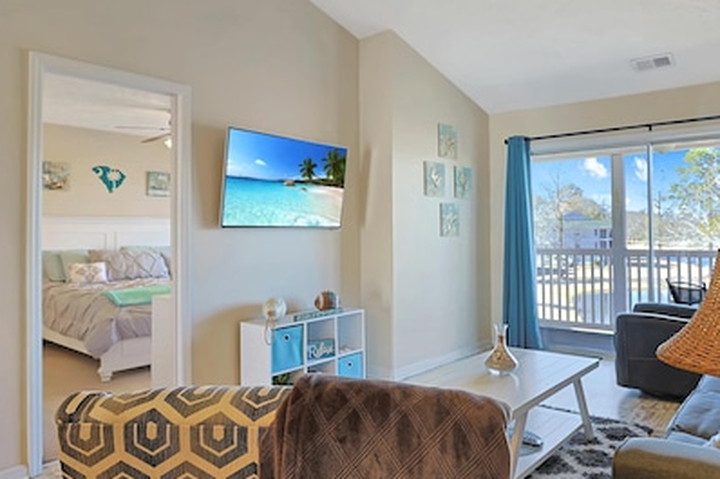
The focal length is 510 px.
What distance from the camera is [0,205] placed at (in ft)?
8.48

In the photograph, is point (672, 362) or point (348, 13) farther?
point (348, 13)

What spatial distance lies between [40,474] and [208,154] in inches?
79.0

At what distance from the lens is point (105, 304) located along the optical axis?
441cm

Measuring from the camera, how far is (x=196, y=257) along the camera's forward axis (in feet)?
10.9

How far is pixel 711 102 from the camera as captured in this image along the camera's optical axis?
165 inches

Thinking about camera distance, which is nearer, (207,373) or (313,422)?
(313,422)

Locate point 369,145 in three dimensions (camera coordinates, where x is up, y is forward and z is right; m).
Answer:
(0.79, 4.29, 0.09)

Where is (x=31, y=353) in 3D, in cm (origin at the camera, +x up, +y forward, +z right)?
(-57, 265, -164)

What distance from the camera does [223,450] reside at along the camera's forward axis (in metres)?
0.92

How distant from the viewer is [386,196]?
419 cm

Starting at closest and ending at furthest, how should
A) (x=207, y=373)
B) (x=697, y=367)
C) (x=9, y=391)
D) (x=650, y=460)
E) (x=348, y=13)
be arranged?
(x=697, y=367) < (x=650, y=460) < (x=9, y=391) < (x=207, y=373) < (x=348, y=13)

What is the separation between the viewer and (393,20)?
408 cm

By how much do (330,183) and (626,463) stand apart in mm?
3001

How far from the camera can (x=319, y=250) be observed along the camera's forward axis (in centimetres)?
409

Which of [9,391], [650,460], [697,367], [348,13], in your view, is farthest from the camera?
[348,13]

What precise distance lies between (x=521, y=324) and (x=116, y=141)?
17.5 feet

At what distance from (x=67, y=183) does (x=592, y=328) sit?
6.06m

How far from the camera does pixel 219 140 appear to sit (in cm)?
348

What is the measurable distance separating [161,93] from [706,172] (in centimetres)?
442

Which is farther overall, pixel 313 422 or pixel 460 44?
pixel 460 44

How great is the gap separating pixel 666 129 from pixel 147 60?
13.7 ft

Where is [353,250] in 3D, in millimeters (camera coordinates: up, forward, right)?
(-91, 4330, -43)
